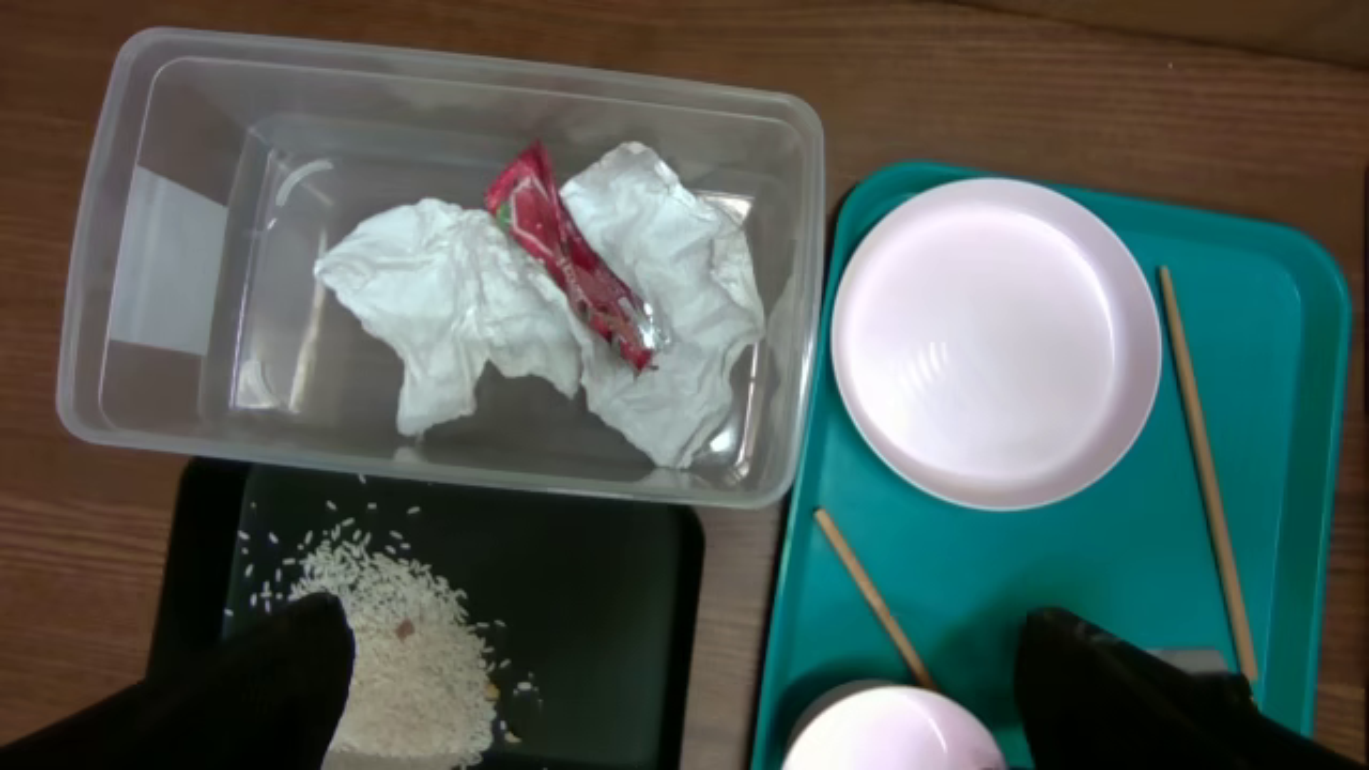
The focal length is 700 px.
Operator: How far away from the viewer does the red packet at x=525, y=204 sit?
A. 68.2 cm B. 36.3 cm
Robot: B. 36.3 cm
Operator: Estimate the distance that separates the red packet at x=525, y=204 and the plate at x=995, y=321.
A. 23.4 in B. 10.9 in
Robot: B. 10.9 in
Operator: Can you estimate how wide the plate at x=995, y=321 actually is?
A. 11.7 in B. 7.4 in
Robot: B. 7.4 in
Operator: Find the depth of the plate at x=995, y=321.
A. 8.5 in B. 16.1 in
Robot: B. 16.1 in
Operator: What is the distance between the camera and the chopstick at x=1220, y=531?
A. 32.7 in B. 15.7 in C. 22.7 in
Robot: B. 15.7 in
